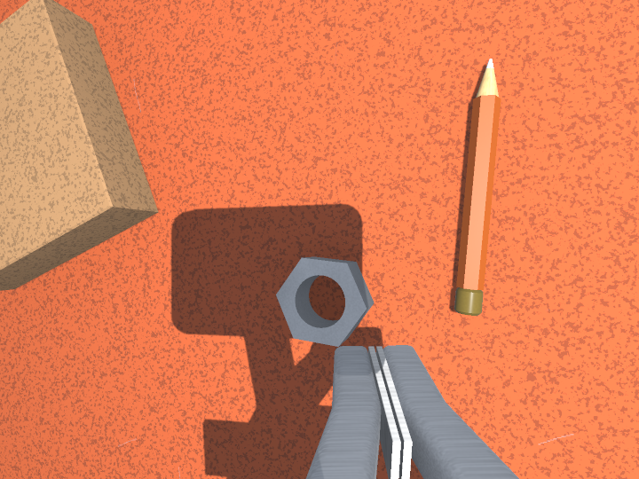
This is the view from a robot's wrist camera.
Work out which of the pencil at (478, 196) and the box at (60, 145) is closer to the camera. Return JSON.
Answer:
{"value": "pencil"}
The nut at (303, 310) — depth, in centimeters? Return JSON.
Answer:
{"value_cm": 16.7}
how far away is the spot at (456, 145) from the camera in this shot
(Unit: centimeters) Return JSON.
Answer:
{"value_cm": 16.0}
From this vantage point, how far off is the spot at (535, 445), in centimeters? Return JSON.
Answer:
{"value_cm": 15.0}
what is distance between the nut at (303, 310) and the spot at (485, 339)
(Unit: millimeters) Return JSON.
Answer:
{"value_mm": 71}
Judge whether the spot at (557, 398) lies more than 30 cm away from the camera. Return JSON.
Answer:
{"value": false}
